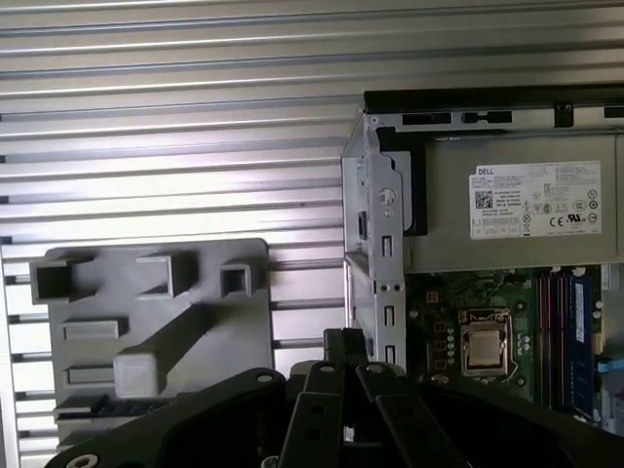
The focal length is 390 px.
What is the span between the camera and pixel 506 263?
225 mm

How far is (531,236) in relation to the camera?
0.22 metres

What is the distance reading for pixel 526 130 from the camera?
0.21 meters

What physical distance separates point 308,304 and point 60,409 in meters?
0.25

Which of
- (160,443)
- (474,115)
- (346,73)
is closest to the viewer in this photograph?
(160,443)

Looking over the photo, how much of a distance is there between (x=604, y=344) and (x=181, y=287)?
16.64 inches

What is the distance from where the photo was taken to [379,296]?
209 millimetres

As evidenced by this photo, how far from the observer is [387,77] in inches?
14.43

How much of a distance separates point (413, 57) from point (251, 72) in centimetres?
15.6

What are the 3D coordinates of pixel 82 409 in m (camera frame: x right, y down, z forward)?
(-0.216, 0.160, 0.357)

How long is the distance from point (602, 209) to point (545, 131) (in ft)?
0.19

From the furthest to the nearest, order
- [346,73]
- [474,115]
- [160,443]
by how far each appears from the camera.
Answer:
1. [346,73]
2. [474,115]
3. [160,443]

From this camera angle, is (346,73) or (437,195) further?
(346,73)

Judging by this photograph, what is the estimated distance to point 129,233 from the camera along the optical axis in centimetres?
37.7

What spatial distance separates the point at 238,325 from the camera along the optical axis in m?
0.38

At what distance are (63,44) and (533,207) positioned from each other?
1.413ft

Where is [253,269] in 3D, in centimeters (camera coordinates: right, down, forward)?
(-5.4, 2.9, 35.5)

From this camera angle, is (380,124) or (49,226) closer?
(380,124)

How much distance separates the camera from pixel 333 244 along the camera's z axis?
377mm

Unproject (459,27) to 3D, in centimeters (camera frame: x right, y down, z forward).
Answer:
(14.0, -20.0, 36.3)

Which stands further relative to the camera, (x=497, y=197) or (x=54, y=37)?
(x=54, y=37)

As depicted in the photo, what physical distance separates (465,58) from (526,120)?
19.0 centimetres

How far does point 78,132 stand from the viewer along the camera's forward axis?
37.2 cm
